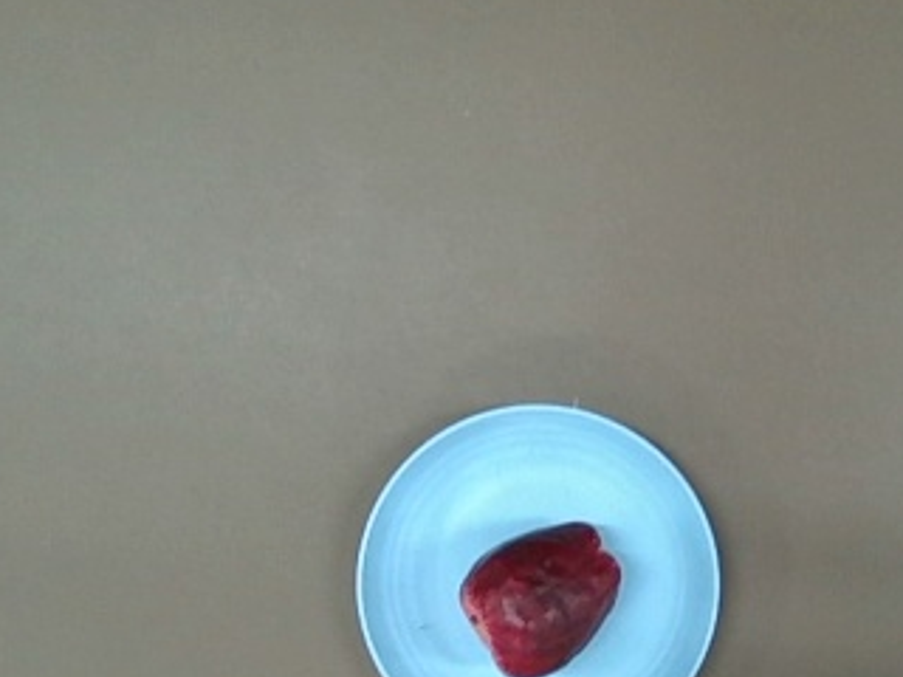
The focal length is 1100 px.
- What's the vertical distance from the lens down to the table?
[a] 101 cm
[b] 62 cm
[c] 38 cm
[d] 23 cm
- [b] 62 cm
